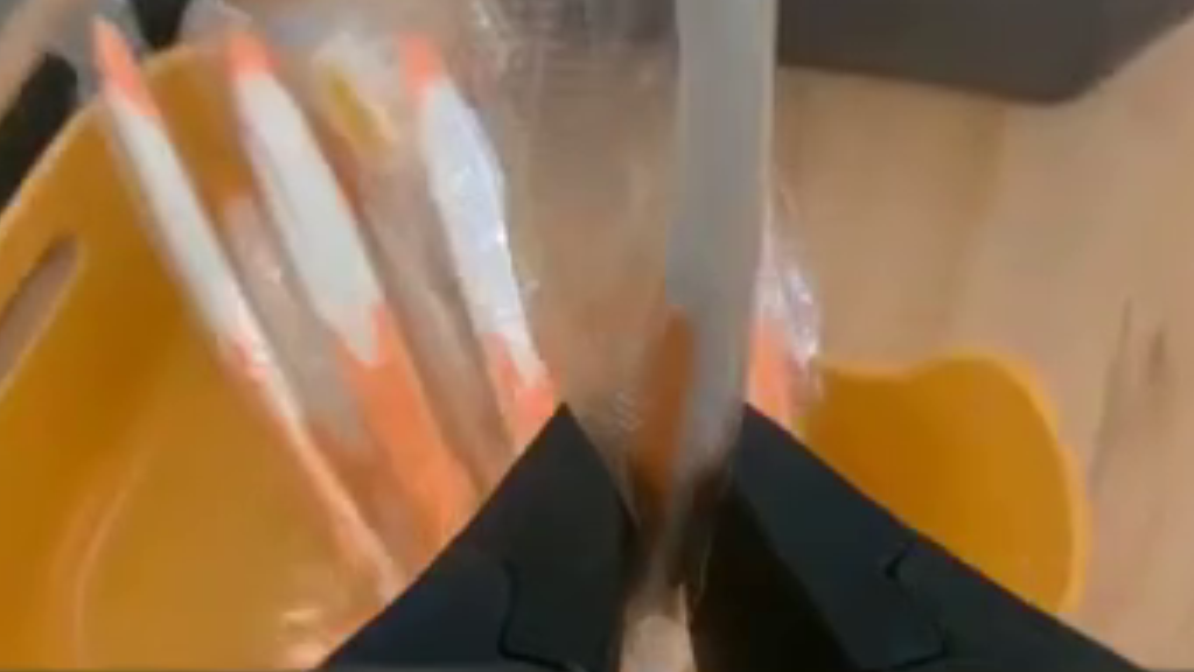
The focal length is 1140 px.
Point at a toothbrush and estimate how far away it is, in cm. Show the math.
Location: (183, 236)
Edge pixels: (91, 40), (356, 564)
Size in pixels = √((356 - 91)² + (564 - 40)²) = 587 px
Real size ≈ 11.7 cm
Depth = focal length × real size / size in pixels = 1140 × 11.7 / 587 = 22.7 cm
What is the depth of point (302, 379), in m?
0.216
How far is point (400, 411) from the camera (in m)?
0.218
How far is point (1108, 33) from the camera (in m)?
0.296
